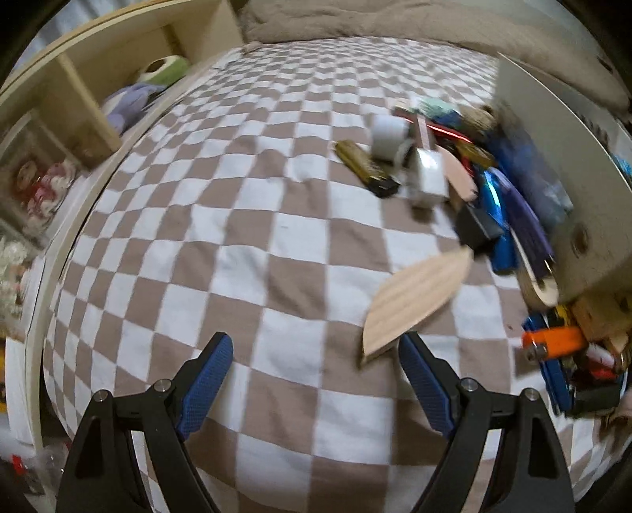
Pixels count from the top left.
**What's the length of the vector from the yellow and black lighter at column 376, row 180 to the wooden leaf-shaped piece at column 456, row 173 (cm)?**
6.8 cm.

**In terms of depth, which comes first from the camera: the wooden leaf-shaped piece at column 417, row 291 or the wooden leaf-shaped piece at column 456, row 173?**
The wooden leaf-shaped piece at column 417, row 291.

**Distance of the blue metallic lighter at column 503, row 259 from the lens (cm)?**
13.7 cm.

